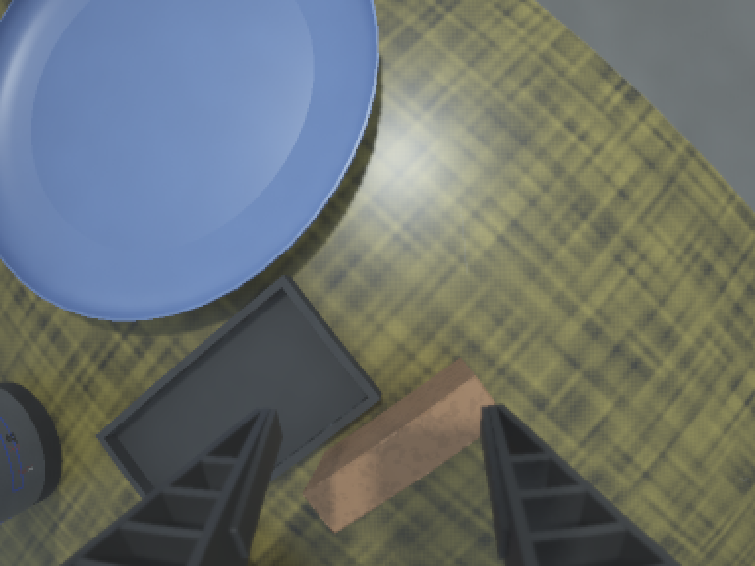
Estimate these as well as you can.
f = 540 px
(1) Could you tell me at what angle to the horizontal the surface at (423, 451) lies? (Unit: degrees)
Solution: 0°
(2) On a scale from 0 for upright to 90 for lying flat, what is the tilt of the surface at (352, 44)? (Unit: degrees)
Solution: 64°
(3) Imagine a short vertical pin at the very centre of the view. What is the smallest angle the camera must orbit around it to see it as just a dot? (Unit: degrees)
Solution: 4°
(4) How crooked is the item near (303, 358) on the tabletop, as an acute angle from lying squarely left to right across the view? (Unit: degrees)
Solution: 38°
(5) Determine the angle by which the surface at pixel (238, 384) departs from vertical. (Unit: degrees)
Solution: 90°
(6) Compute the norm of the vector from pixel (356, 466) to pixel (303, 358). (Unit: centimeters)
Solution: 6cm
